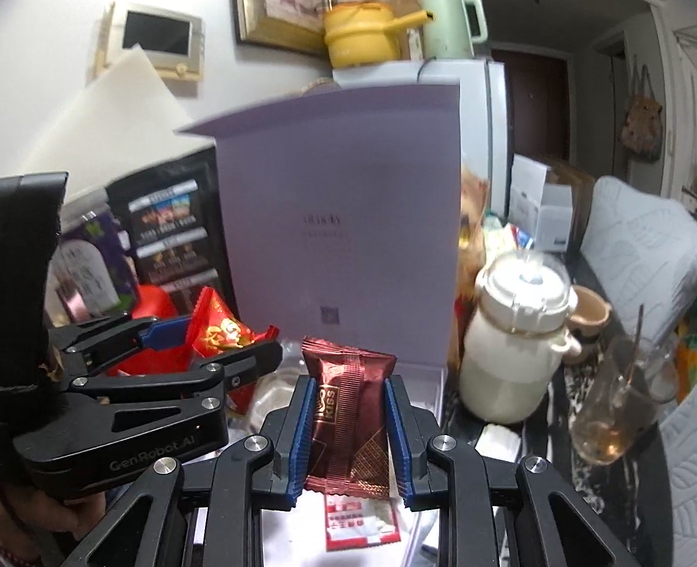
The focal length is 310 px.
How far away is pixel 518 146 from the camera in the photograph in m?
2.916

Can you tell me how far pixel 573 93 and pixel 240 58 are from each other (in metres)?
3.555

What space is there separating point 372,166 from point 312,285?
119 mm

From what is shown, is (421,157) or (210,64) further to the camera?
(210,64)

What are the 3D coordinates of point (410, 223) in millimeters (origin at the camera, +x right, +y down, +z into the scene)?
(47, -47, 230)

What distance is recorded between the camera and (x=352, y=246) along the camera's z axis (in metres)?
0.252

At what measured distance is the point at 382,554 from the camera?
0.544 feet

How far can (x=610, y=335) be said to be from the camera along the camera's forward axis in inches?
13.29

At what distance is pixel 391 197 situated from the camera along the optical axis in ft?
0.742

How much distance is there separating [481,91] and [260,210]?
2.485 feet

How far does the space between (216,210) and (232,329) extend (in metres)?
0.189

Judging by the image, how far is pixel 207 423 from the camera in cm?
9.1

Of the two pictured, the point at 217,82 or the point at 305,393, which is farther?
the point at 217,82

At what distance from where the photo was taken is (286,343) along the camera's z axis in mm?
314

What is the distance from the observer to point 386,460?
0.335ft

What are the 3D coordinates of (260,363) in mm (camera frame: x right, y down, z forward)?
(-46, 42, 153)

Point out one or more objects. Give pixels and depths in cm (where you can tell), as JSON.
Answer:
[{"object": "spoon", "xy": [637, 338]}, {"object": "red-and-white sachet", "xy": [361, 524], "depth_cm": 18.7}, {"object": "white lidded jar", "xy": [516, 341], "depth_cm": 21.0}]

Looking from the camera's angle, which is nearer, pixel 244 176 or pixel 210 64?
pixel 244 176
